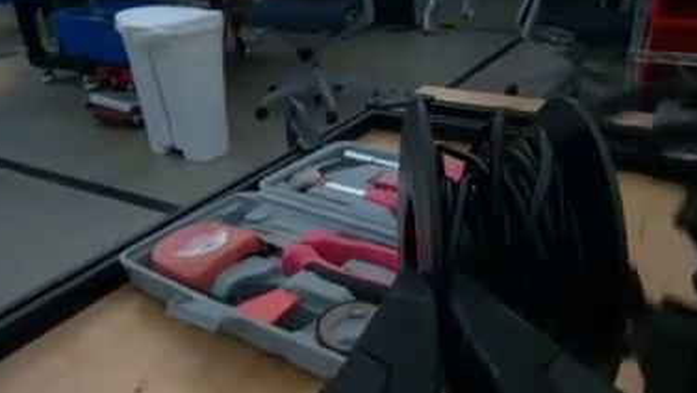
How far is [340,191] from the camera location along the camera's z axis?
1.582ft

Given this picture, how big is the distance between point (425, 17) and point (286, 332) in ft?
14.563

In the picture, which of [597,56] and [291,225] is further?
[597,56]

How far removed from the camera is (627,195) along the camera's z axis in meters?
0.493

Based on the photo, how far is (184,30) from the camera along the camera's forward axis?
8.023 feet

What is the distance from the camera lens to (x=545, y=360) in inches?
2.77

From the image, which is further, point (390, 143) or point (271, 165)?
point (390, 143)

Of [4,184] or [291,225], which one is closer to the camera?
[291,225]

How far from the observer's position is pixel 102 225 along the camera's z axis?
2142mm

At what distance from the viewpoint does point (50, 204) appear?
2.306 meters

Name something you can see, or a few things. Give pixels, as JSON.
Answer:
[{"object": "cord", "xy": [527, 223]}]

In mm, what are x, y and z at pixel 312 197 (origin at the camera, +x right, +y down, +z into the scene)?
(-27, 1, 473)

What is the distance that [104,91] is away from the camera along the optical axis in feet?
10.488

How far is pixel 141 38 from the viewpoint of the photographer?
246.3cm

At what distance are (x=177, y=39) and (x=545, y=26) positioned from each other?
1.727 metres

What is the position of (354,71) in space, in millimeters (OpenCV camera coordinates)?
(43, -720, 3465)

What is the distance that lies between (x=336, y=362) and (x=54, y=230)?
6.793ft

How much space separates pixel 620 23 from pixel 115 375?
112.08 inches
